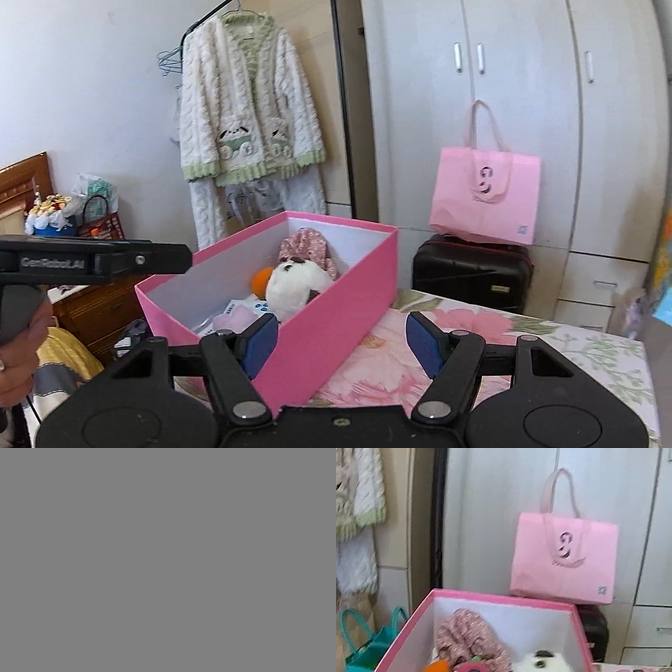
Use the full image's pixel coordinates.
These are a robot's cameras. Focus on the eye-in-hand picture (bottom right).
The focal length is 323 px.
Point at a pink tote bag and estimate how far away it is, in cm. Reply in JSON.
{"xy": [565, 561], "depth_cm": 96.7}
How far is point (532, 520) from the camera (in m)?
0.97
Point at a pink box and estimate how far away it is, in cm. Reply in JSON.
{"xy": [584, 655], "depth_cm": 34.6}
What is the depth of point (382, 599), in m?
1.19
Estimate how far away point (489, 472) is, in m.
0.95
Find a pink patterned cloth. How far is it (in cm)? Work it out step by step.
Position in the image: (472, 641)
Edges: (437, 629), (509, 656)
Size in pixels = √((509 - 437)² + (656 - 629)²) = 77 px
Actual size ≈ 10.4 cm
Depth = focal length × actual size / size in pixels = 323 × 10.4 / 77 = 43.6 cm
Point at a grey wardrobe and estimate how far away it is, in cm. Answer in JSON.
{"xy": [614, 464], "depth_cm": 97.9}
